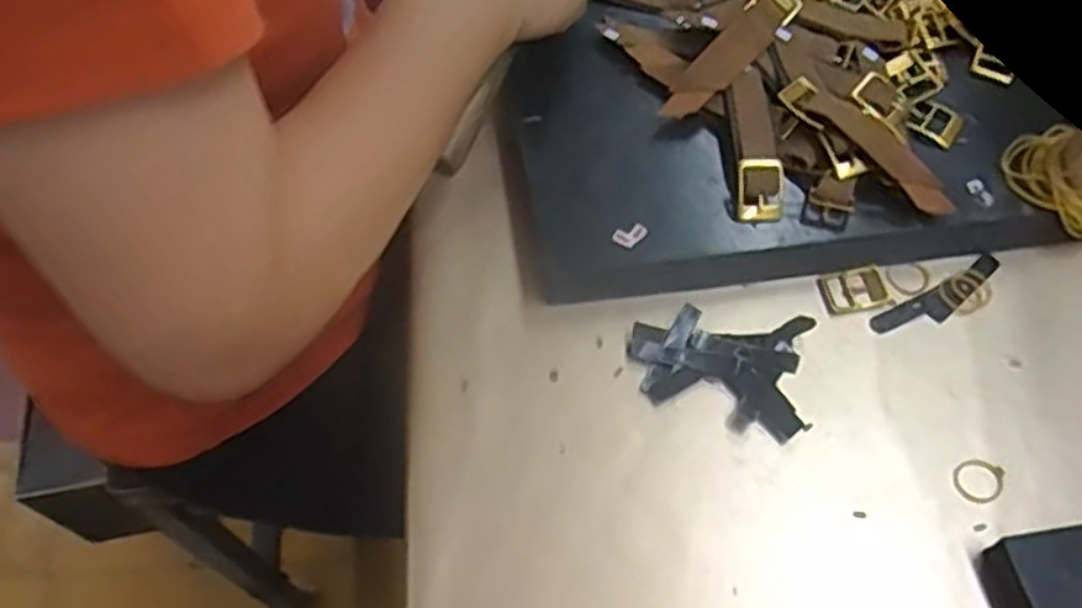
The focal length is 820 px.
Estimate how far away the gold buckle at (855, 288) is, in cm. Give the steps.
Opposite edges: (821, 300), (891, 286)
Real span ≈ 3.8 cm
Span in the image = √((891 − 821)² + (300 − 286)²) = 71 px
Distance = focal length × real span ÷ span in the image = 820 × 3.8 ÷ 71 = 43.9 cm
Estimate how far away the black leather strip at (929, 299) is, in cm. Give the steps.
Opposite edges: (875, 334), (999, 263)
Real span ≈ 7.5 cm
Span in the image = √((999 − 875)² + (334 − 263)²) = 143 px
Distance = focal length × real span ÷ span in the image = 820 × 7.5 ÷ 143 = 43.0 cm
